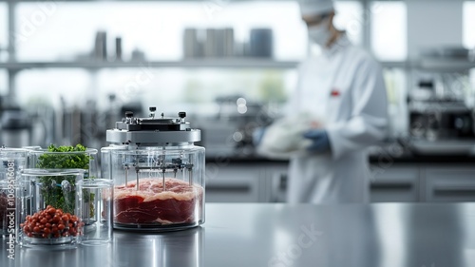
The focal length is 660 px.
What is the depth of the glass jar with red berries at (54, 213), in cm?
135.5
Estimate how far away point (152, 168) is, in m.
1.485
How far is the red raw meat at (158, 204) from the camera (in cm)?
148.6
